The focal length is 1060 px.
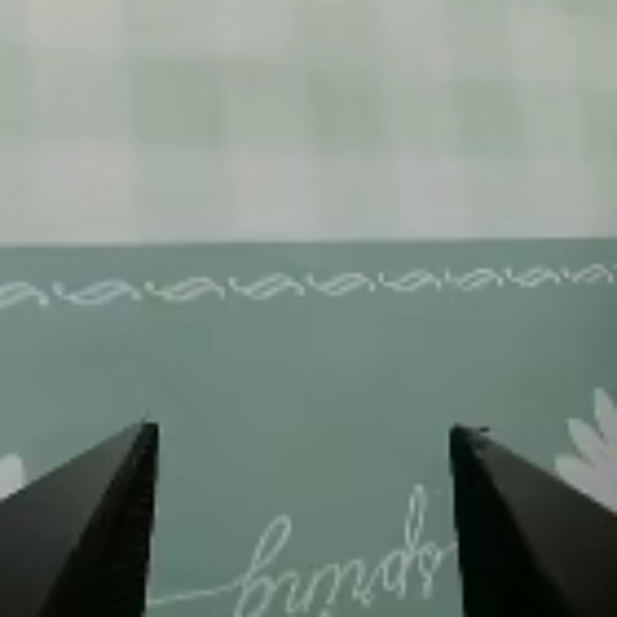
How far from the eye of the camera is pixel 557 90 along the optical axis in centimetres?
51.1

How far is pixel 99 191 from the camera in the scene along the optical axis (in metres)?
0.39

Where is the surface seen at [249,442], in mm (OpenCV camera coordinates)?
(-22, 51, 399)

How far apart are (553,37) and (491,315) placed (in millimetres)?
149

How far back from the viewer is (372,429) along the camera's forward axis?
426mm

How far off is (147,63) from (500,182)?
171 mm

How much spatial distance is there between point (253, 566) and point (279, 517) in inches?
0.82

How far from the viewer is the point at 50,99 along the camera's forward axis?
387 mm

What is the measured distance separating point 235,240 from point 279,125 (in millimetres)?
55

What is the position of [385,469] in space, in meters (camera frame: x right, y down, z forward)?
(0.031, 0.065, 0.425)

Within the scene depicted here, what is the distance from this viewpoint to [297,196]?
43.0 cm

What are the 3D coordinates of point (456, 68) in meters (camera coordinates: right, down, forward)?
(0.068, -0.110, 0.483)

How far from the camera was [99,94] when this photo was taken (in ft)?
1.30

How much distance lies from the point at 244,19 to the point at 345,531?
21.0cm

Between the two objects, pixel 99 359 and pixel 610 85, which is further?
pixel 610 85

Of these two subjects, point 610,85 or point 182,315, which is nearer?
point 182,315

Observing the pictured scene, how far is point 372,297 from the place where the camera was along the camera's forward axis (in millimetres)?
439

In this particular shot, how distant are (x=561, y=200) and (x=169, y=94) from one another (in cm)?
19.7

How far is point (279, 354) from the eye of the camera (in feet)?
1.35

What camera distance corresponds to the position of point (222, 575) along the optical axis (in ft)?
1.25
